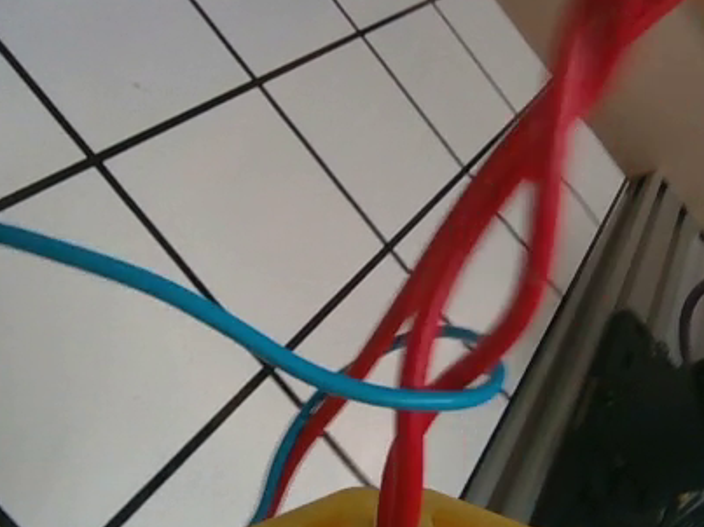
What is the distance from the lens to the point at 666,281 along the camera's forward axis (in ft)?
1.698

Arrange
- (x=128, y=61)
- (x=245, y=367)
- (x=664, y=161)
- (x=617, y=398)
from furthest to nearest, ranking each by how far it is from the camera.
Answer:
(x=664, y=161), (x=617, y=398), (x=128, y=61), (x=245, y=367)

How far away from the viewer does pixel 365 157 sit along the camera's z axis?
354mm

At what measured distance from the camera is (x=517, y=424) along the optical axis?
33.9 cm

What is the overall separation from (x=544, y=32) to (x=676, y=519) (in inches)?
16.53

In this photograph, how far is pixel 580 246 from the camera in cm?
45.9

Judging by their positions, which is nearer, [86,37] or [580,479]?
[86,37]

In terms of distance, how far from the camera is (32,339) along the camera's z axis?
214 millimetres

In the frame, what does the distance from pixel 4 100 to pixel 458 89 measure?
0.922 feet

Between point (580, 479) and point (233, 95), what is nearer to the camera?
point (233, 95)

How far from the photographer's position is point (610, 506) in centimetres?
34.0

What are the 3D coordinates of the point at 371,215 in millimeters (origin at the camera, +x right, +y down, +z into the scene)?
(10, -23, 337)

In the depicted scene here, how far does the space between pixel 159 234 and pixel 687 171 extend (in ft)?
1.644

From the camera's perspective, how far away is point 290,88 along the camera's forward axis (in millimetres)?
341

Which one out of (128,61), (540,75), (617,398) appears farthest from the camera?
(540,75)

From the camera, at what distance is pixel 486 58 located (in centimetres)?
48.8

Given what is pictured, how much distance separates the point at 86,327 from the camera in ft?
0.742

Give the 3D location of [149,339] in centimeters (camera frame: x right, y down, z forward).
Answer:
(-6.9, 2.6, 23.8)

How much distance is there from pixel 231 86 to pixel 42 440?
17.6cm

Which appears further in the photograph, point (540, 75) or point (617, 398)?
point (540, 75)

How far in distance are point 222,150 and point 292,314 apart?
76mm

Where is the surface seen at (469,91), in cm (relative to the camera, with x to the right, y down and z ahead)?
(7.7, -11.3, 45.2)

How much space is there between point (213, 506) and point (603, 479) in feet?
0.694
